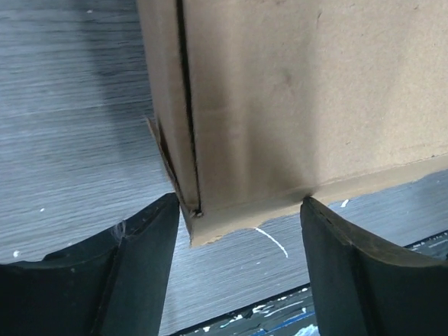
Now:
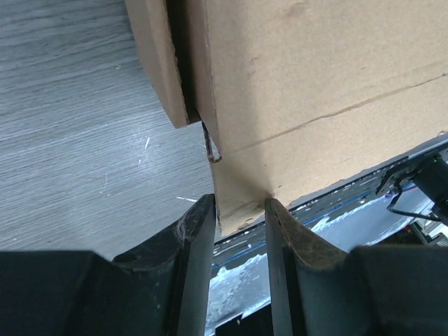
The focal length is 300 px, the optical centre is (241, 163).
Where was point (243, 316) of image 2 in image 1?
out of view
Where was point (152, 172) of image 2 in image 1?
hidden
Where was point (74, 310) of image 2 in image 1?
on the gripper
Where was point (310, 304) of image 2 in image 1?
on the gripper
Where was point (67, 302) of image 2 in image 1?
on the gripper
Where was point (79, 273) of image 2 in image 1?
on the gripper
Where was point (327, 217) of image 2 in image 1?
hidden
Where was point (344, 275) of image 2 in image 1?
on the gripper
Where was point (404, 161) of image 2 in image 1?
out of view
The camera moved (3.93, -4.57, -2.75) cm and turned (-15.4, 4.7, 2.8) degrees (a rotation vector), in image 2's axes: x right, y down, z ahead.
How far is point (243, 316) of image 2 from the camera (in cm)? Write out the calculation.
Match in image 1: out of view, so can't triangulate
Estimated depth ≈ 77.6 cm
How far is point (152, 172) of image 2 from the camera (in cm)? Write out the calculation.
Match in image 1: hidden, so can't triangulate
Estimated depth ≈ 21.6 cm
